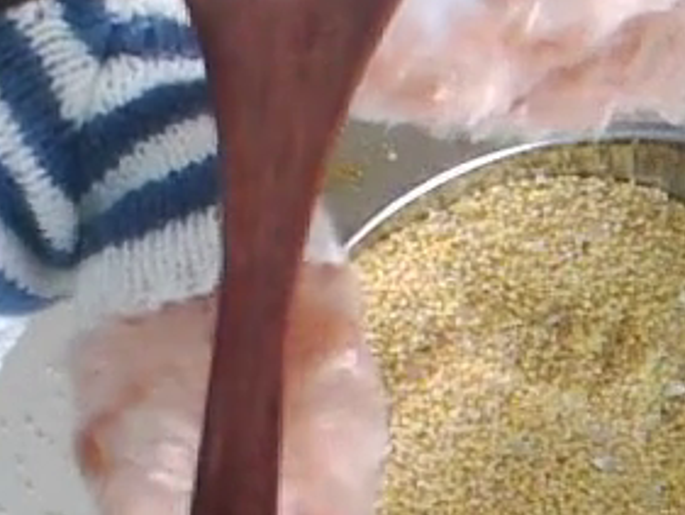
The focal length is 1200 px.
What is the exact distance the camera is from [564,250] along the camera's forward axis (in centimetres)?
25.8

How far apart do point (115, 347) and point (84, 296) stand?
0.039ft

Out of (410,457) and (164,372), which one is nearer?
(164,372)

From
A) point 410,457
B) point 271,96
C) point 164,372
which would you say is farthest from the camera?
point 410,457

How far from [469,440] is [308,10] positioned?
0.155 metres

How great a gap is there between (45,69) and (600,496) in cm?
14.9

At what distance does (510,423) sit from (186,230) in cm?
11.2

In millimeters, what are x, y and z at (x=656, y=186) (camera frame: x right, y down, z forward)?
(64, -14, 257)

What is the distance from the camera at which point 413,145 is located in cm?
29.1

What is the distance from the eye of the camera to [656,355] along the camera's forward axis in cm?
25.7

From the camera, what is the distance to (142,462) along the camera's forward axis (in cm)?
15.5

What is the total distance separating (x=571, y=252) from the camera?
258 millimetres

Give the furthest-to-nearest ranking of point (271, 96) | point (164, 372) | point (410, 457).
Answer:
point (410, 457) → point (164, 372) → point (271, 96)

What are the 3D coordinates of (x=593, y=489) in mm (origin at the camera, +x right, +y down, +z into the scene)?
(52, 48, 255)

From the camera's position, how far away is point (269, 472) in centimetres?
10.3

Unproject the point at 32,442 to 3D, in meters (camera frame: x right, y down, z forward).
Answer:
(-0.082, 0.049, 0.309)

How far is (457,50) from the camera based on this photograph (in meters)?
0.179

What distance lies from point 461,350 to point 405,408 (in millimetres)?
17

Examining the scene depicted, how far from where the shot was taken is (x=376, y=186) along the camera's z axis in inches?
11.28

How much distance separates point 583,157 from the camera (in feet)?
0.812

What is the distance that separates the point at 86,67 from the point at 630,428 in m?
0.142
